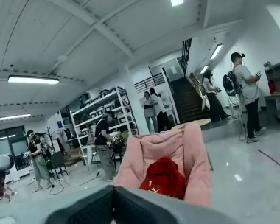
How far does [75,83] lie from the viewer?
345.1cm

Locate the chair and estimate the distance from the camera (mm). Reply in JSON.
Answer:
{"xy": [197, 153], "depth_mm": 696}

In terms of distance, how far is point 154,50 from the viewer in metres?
3.12

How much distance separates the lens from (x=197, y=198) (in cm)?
43.2

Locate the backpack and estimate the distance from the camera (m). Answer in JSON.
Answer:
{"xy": [165, 175], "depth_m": 0.690}

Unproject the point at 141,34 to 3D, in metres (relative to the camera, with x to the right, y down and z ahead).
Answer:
(0.109, -1.962, 2.700)

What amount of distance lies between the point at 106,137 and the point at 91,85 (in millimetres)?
2542

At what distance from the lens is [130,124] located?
3.03m

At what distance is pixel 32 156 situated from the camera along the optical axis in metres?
1.80

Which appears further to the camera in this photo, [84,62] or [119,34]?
[84,62]

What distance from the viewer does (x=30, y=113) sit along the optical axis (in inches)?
139.44

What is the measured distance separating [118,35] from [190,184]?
9.785ft

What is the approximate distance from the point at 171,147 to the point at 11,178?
20.152 ft

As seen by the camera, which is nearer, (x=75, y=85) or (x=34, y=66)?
(x=34, y=66)

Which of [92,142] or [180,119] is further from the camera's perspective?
[180,119]

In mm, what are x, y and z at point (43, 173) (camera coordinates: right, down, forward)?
(-2380, 1502, 1826)

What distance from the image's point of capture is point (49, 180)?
190.5 centimetres

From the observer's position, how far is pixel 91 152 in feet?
6.50

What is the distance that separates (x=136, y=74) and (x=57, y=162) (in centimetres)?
522.2
